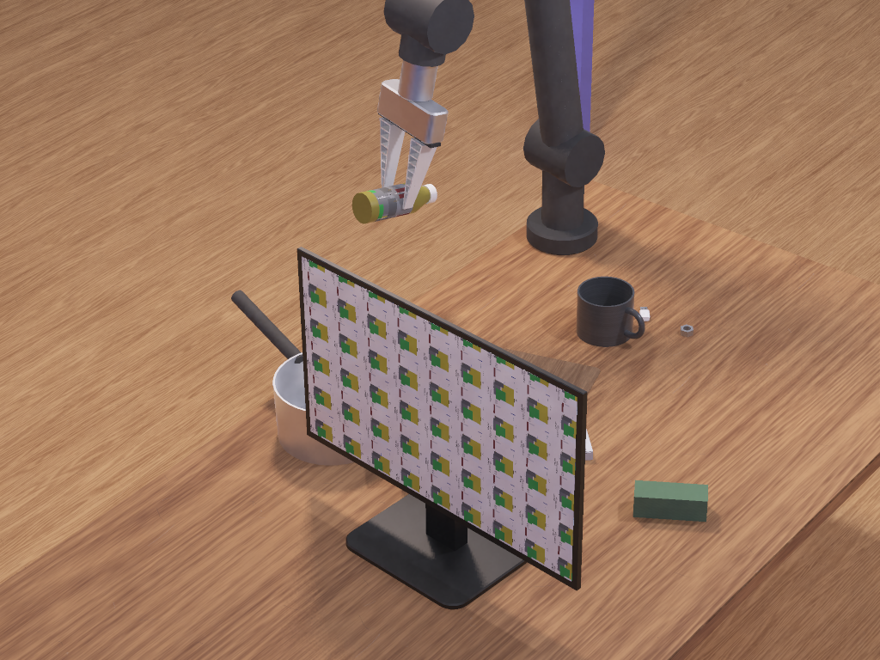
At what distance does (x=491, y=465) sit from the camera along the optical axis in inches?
110.50

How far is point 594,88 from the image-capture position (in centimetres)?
551.4

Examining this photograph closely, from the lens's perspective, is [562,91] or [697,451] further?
[562,91]

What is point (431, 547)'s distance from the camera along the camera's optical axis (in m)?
2.968

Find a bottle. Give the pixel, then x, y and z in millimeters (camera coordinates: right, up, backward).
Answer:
[388, 203], at (-79, 195, -3322)

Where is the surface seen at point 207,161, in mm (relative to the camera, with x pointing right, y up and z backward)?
(-562, 406, -5213)

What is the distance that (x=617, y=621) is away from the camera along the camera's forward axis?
112.28 inches

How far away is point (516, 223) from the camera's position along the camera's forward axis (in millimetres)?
4955

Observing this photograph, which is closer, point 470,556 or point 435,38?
point 470,556

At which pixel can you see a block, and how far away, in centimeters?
(670,500), 301.2 centimeters

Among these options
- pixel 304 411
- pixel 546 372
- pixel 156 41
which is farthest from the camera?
pixel 156 41

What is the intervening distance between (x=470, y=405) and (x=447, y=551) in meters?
0.274

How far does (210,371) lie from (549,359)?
1277 millimetres

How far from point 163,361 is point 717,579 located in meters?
1.863

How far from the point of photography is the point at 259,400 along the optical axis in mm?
4378

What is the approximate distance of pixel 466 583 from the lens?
290.5 centimetres

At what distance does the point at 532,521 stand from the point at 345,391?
1.131 feet

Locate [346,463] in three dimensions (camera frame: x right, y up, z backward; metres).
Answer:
(-0.136, -0.195, -3.144)

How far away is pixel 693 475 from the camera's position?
3.115 meters
